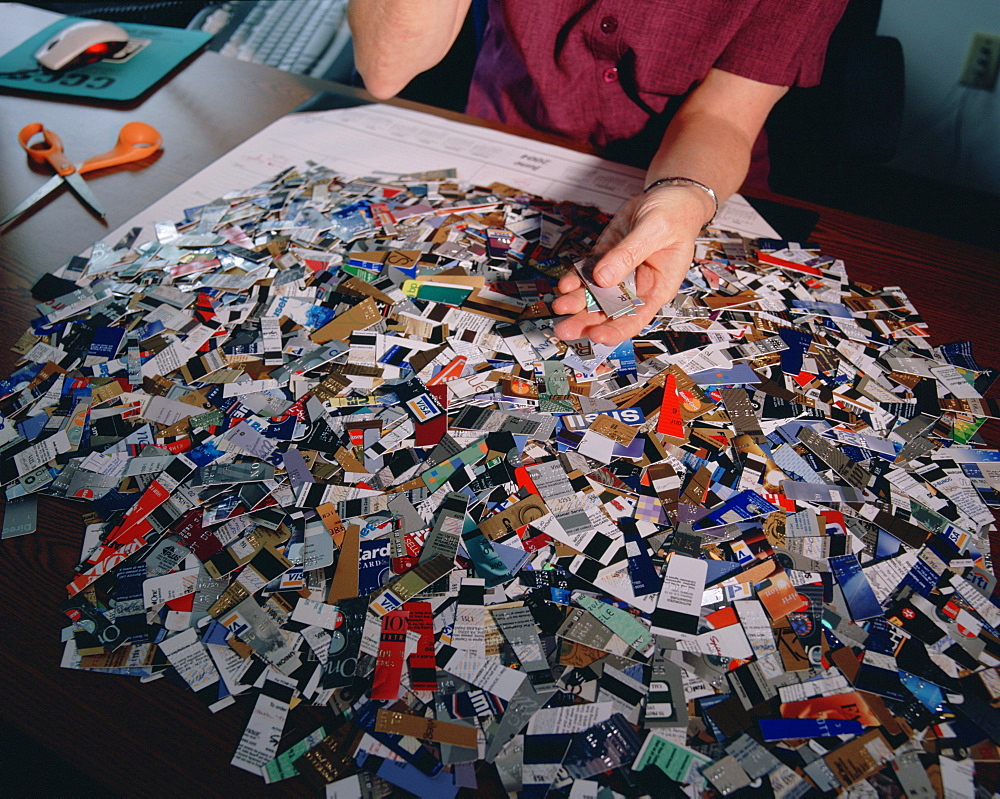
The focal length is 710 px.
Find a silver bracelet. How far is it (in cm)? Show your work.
Location: (687, 184)
Endpoints: (654, 180), (718, 202)
Size in pixels = sqrt((718 - 654)**2 + (202 - 180)**2) = 68 px
Actual size ~ 5.5 cm
Distance = focal length * actual size / size in pixels = 710 * 5.5 / 68 = 57.4 cm
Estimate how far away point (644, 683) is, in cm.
39.2
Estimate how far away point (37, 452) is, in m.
0.483
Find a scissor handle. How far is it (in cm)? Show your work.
Location: (127, 147)
Endpoints: (79, 171), (158, 131)
Size in pixels = sqrt((158 - 79)**2 + (171 - 131)**2) = 89 px
Actual size ~ 8.7 cm
Distance = focal length * actual size / size in pixels = 710 * 8.7 / 89 = 69.4 cm
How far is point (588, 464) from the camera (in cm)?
46.6
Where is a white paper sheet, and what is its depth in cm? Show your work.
Location: (417, 150)
Endpoints: (167, 145), (772, 230)
Size in pixels = sqrt((772 - 167)**2 + (230 - 145)**2) = 611 px
Actual size ~ 59.5 cm
Distance = focal length * actual size / size in pixels = 710 * 59.5 / 611 = 69.1 cm
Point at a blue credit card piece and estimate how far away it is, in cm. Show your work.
Location: (807, 728)
Endpoints: (760, 729), (863, 727)
Size in pixels = sqrt((863 - 760)**2 + (729 - 727)**2) = 103 px
Actual size ~ 5.5 cm
Distance = focal length * actual size / size in pixels = 710 * 5.5 / 103 = 37.9 cm
